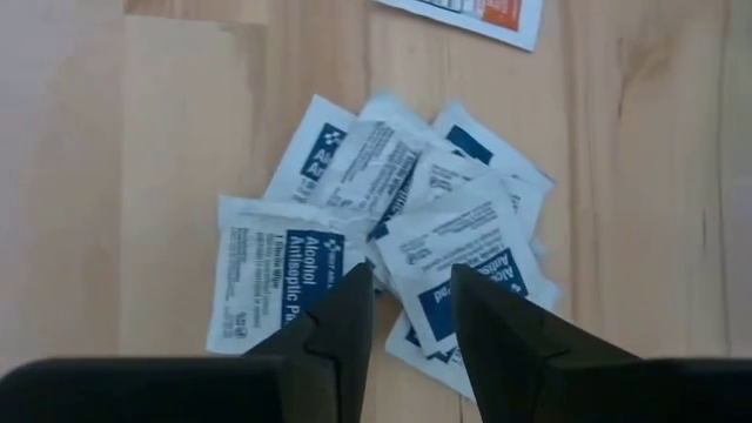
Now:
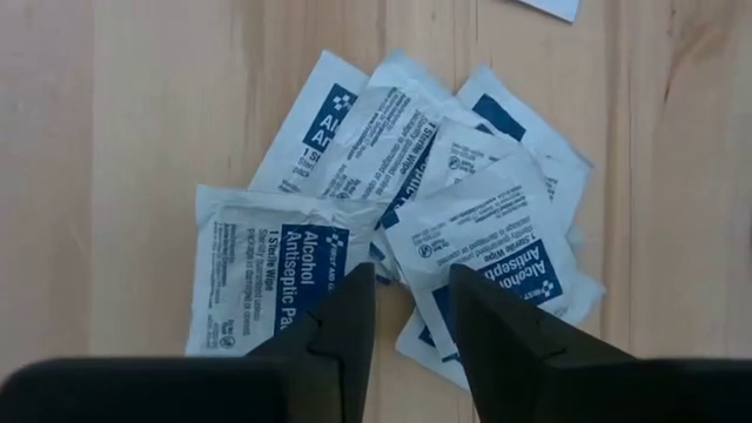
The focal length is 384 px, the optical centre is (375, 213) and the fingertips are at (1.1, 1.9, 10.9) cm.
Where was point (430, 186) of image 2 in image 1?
[414, 202]
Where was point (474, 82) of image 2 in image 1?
[446, 115]
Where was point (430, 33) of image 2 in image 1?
[409, 71]
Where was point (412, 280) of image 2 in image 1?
[400, 285]
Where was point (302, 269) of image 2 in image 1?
[305, 270]
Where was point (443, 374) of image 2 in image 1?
[428, 372]
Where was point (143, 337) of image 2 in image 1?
[167, 331]
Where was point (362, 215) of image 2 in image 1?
[356, 222]
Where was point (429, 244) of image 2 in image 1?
[415, 253]
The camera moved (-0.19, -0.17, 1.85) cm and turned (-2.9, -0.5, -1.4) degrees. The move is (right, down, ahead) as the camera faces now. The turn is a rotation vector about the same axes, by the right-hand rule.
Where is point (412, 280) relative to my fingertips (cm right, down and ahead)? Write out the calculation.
In image 1: (400, 285)
Lens distortion: small
Corrected for the turn = (400, 285) rotated by (2.9, 0.5, 1.4) degrees = (402, 266)
Shift in y = 266 - 280 = -14 px
Pixels from centre = 266 - 213 = 53 px
Depth = (focal length * move down - pixels from centre * move ahead) / shift = (384 * (-0.17) - 53 * 1.85) / (-14) = (-65.28 - 98.05) / (-14) = -163.33 / (-14) = 11.7 cm
Right of the camera = (x - centre x) * depth / focal length = (412 - 375) * 11.7 / 384 = 1.1 cm
Down from the camera = (y - centre y) * depth / focal length = (280 - 213) * 11.7 / 384 = 2.0 cm
Offset = (right, down, depth) - fingertips = (1.1, 2.0, 11.7) - (1.1, 1.9, 10.9) = (0.0, 0.1, 0.8) cm
Would closing now pinch that exact spot? maybe
